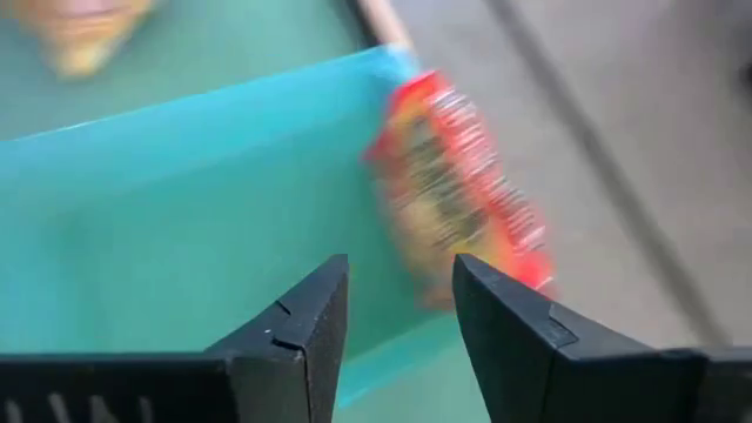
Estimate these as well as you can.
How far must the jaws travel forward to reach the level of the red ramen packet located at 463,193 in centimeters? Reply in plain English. To be level with the red ramen packet located at 463,193, the gripper must still advance 10.5 cm.
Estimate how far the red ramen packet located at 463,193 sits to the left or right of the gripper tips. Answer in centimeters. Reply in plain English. The lateral move that lines the hand up with the red ramen packet located at 463,193 is 3.8 cm to the right.
